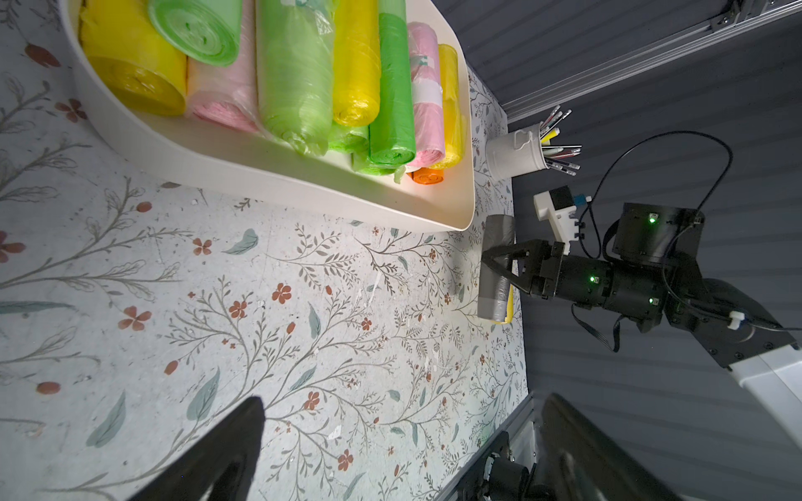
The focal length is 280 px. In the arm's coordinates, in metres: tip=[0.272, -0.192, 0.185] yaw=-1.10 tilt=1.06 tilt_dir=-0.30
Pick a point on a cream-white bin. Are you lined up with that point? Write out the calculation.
Cream-white bin: pixel (260, 173)
Going straight down, the gripper lands at: (215, 360)
Error right in the image ≈ -0.015 m, after correcting for the viewing angle (in raw pixels, the point is right of the landing spot)
Error up in the image ≈ 0.102 m
Image right, in the arm's axes = (cos(yaw), sin(yaw)) = (cos(-1.10), sin(-1.10)) = (0.454, -0.891)
Image up, in the arm's axes = (-sin(yaw), cos(yaw)) = (0.891, 0.454)
Move = error right * image right + error up * image up = -0.015 * (0.454, -0.891) + 0.102 * (0.891, 0.454) = (0.084, 0.060) m
New position = tip + move = (0.272, -0.192) + (0.084, 0.060) = (0.356, -0.132) m
Length of the move = sqrt(0.084^2 + 0.060^2) = 0.103 m
Lined up (within 0.02 m)? 0.103 >= 0.02, so no
